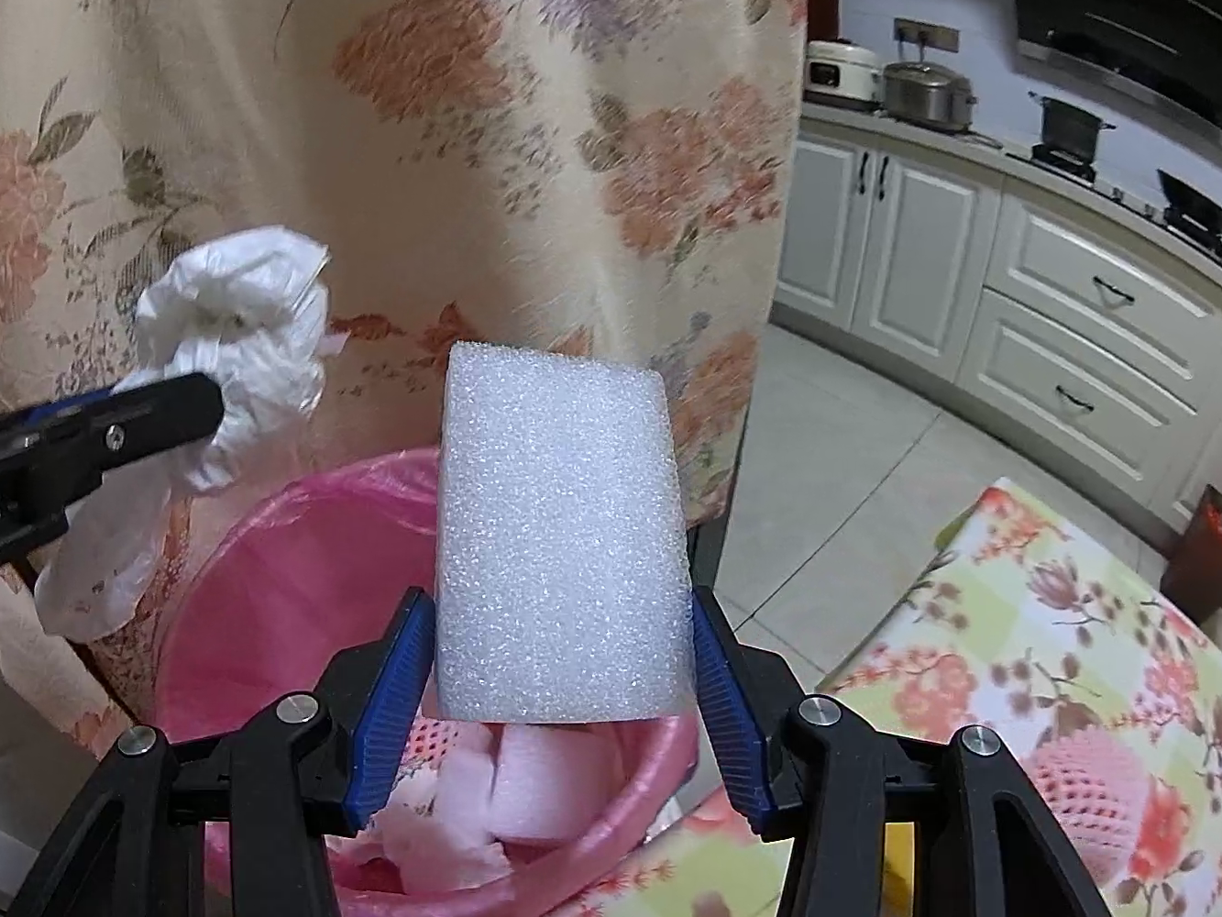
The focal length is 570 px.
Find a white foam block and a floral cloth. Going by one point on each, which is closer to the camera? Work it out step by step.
White foam block: pixel (561, 524), depth ≈ 11.0 cm
Floral cloth: pixel (515, 82), depth ≈ 22.4 cm
Depths: 11.0 < 22.4
Closer to the camera: white foam block
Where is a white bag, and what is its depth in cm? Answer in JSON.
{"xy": [240, 310], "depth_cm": 13.8}
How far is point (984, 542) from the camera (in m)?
0.31
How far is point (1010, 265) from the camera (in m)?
1.04
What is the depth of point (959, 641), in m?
0.26
